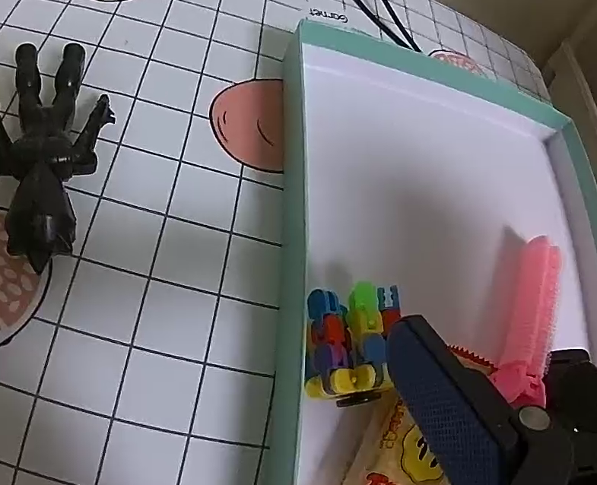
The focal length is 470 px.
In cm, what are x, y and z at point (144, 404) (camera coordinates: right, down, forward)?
(-5.4, 6.1, 16.0)

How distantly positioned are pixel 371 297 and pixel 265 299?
0.048 m

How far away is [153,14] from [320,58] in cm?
10.1

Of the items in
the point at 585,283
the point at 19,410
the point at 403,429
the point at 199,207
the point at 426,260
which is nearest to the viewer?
the point at 19,410

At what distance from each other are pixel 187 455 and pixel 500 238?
8.13 inches

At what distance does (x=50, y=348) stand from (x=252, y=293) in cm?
8.5

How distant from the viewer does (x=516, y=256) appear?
0.263 metres

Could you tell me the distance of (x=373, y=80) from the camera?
0.270 meters

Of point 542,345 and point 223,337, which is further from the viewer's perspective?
point 542,345

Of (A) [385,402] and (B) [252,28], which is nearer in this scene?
(A) [385,402]

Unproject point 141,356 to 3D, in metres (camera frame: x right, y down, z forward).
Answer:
(-0.057, 0.045, 0.167)

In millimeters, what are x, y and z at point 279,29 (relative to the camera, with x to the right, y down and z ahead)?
(-8, -132, 272)

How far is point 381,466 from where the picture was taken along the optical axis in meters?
0.161

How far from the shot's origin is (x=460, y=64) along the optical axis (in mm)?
337

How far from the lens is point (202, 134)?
0.217m

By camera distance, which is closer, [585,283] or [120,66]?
[120,66]

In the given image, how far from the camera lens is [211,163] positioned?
0.213m

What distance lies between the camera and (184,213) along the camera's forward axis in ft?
0.647

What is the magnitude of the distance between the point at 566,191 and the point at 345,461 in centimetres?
25.1

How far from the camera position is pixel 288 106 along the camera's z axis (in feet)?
0.752

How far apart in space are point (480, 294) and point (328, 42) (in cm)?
16.1

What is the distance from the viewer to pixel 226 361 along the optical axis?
0.180 m

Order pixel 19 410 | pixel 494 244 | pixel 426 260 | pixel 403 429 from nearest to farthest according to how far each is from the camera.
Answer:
pixel 19 410 < pixel 403 429 < pixel 426 260 < pixel 494 244
